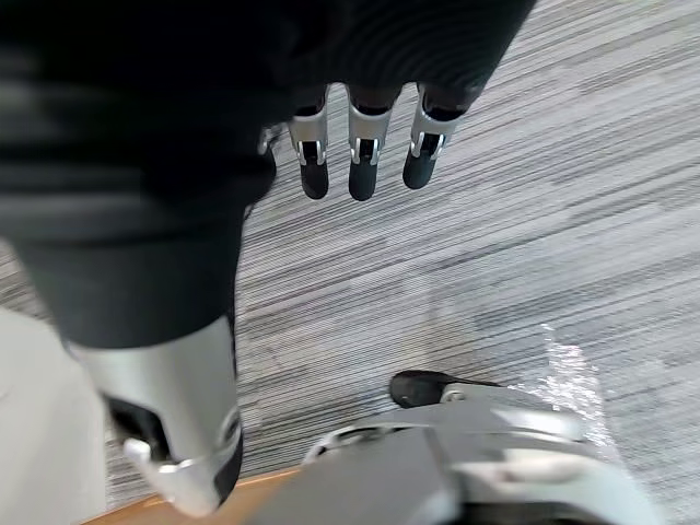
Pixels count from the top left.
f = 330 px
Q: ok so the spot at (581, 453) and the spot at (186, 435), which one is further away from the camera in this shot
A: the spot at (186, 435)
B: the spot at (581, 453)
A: B
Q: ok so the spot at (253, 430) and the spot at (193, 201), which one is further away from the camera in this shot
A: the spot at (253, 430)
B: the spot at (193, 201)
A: A
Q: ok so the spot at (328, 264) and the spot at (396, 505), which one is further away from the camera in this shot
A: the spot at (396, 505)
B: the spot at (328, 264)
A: B
